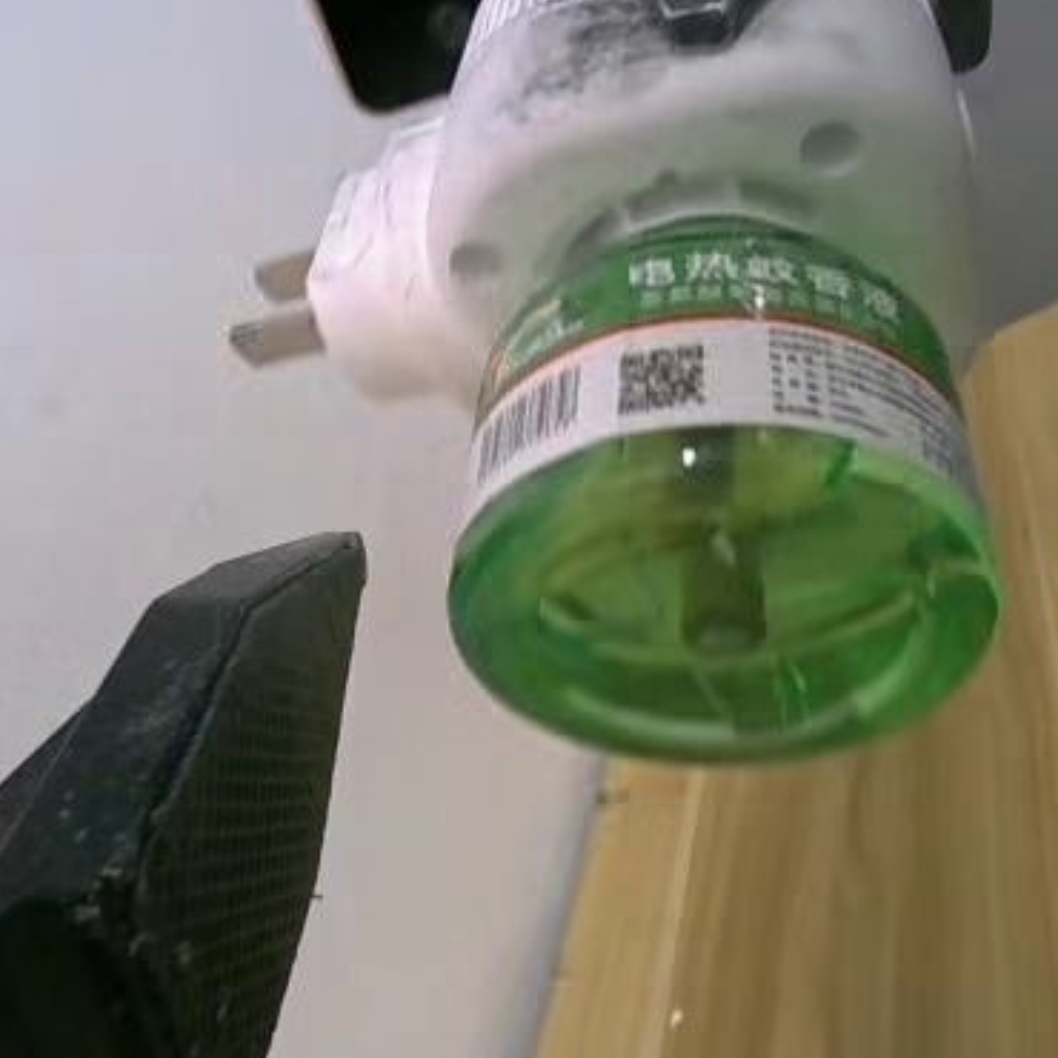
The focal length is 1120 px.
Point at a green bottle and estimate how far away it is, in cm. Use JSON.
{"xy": [727, 541], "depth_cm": 8.8}
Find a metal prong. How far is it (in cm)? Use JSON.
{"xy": [281, 338], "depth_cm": 13.5}
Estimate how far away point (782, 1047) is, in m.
0.33
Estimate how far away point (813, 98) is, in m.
0.10
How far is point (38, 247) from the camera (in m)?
0.40
